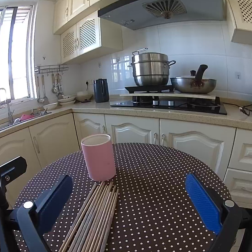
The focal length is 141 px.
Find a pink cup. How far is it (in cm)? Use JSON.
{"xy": [99, 160], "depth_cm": 34.3}
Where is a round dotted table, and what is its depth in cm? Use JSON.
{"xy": [162, 187], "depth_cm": 32.3}
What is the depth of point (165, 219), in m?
0.232
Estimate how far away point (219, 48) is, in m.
0.805
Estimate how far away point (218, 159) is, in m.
0.613
